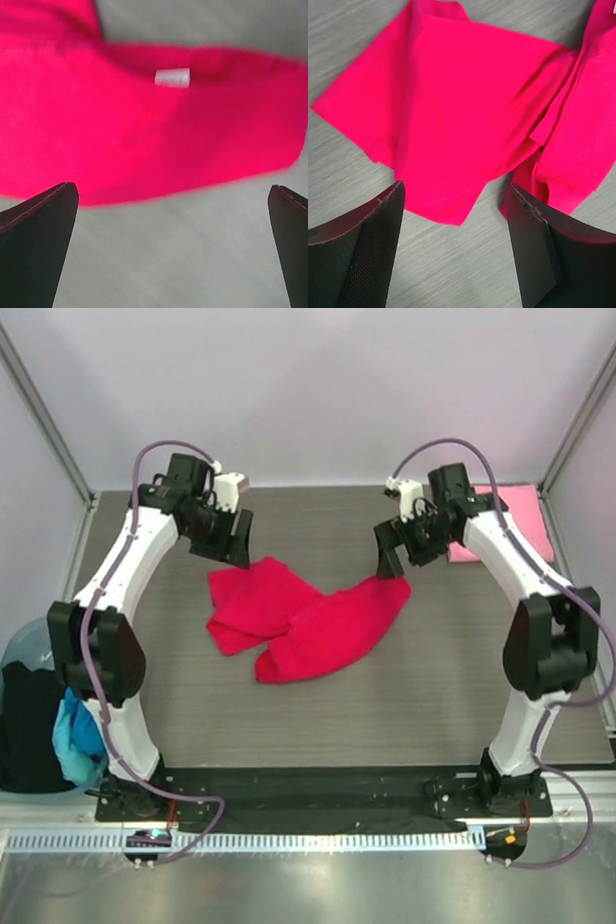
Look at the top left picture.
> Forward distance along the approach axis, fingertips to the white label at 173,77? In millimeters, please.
112 millimeters
